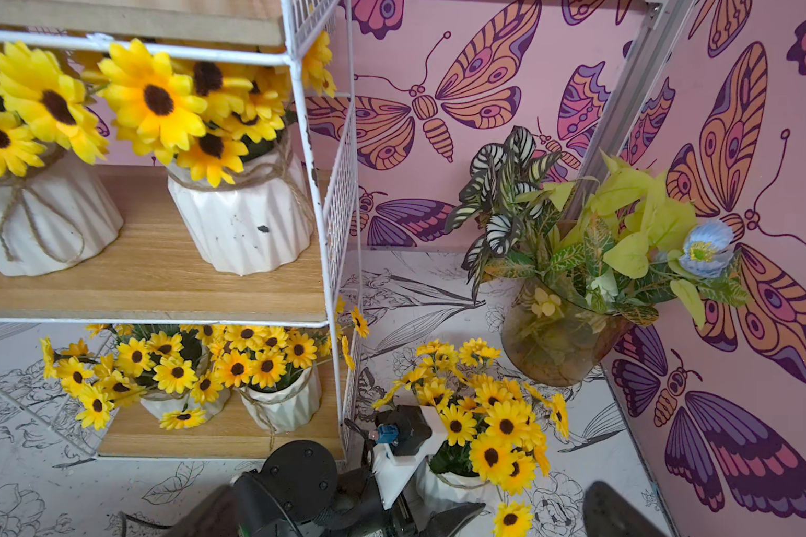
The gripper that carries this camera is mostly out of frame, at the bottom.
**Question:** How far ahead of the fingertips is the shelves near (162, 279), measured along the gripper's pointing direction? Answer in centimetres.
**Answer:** The shelves near (162, 279) is 17.8 centimetres ahead.

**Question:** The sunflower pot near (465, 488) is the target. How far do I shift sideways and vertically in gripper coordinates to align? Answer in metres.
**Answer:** Shift 0.052 metres to the right and 0.220 metres down.

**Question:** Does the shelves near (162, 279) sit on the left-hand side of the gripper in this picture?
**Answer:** yes

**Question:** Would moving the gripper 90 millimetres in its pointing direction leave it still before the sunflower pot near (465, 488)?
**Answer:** yes

